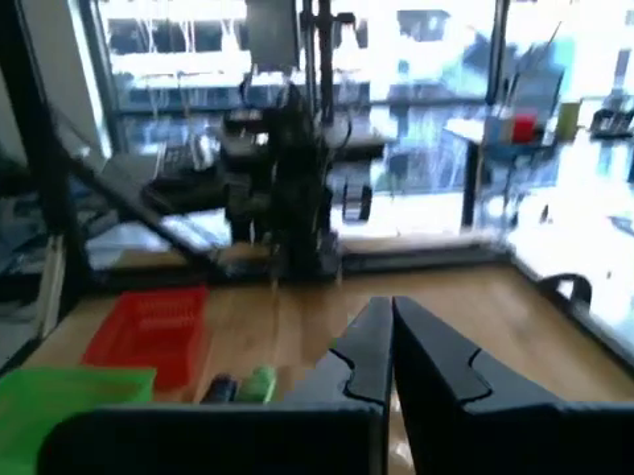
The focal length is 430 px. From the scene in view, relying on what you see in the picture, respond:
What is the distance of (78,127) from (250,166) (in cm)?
277.0

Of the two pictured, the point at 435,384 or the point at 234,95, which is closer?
the point at 435,384

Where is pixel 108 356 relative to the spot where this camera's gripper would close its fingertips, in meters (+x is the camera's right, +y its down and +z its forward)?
(-0.255, 0.118, 0.400)

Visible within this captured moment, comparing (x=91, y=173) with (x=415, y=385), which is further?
(x=91, y=173)

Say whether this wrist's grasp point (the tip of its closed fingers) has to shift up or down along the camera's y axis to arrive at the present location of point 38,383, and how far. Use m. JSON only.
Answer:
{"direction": "down", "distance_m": 0.130}

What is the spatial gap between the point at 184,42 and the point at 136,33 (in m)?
0.341

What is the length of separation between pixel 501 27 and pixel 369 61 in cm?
108.2

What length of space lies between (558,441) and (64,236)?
754 mm

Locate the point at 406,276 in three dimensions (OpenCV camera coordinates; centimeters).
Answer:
(15.5, 6.7, 72.7)

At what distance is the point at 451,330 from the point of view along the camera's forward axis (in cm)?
8.1

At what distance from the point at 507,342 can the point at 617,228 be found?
3.268 meters

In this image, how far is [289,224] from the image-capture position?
0.533 meters

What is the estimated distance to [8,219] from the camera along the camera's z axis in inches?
101.04

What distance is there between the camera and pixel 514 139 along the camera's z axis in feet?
7.297

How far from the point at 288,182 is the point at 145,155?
940 mm

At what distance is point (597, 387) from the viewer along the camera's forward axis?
453mm

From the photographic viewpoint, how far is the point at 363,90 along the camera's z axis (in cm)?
353.6

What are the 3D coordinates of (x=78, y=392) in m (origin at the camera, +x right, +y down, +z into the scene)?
(-0.242, 0.158, 0.458)

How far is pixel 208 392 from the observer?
46.0 centimetres

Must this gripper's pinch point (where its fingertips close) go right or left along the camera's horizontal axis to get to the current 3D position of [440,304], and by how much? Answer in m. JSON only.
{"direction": "right", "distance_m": 0.168}

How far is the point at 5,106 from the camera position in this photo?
3179 millimetres

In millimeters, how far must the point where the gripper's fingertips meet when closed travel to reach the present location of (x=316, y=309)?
548

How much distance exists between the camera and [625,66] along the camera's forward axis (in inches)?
131.20

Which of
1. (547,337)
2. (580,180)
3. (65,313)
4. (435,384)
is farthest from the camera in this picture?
(580,180)

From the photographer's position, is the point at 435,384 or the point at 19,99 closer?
the point at 435,384

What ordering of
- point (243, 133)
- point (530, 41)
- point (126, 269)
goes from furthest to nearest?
point (530, 41) → point (243, 133) → point (126, 269)

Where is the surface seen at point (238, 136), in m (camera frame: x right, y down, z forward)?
(-0.224, -0.293, 1.265)
